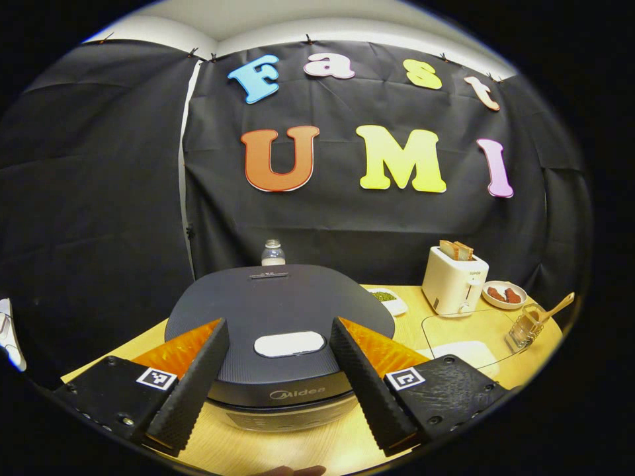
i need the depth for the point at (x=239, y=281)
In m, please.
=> roughly 0.242 m
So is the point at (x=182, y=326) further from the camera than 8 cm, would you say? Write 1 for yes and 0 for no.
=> 1
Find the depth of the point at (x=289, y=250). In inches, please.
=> roughly 30.8 in
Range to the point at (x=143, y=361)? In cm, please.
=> roughly 6.1 cm
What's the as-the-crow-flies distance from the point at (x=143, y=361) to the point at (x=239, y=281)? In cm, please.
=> roughly 18.1 cm
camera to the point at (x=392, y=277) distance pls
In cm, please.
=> roughly 75.4 cm
